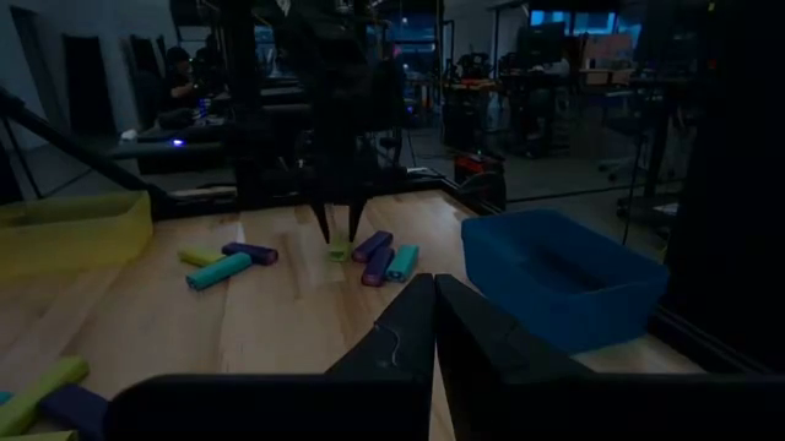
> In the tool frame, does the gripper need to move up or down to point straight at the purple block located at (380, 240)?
down
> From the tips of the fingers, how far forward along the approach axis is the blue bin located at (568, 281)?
about 30.3 centimetres
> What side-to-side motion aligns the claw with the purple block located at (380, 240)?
left: 3.1 centimetres
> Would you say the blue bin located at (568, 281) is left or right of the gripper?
right
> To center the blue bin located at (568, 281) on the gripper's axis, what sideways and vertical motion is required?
right: 18.5 centimetres, down: 16.5 centimetres
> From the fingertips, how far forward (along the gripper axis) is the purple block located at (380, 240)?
about 40.6 centimetres
